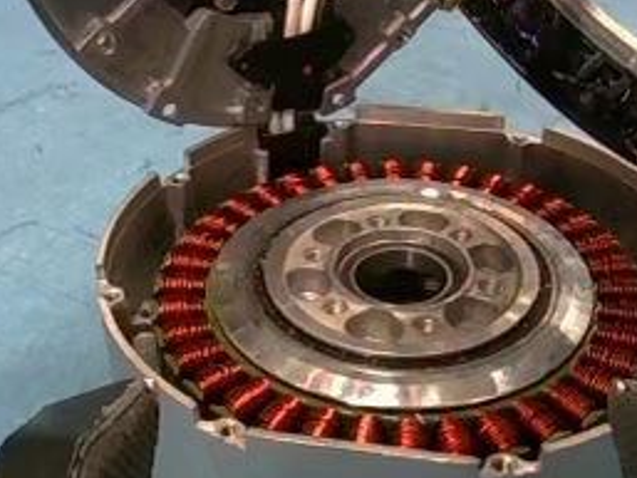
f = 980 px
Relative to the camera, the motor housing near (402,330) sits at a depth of 6 inches.
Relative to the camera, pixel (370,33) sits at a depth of 7 inches.
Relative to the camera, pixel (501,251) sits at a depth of 6 inches.
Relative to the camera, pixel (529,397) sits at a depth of 5 inches.
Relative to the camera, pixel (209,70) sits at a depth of 7 inches.
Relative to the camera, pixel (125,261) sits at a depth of 6 inches.
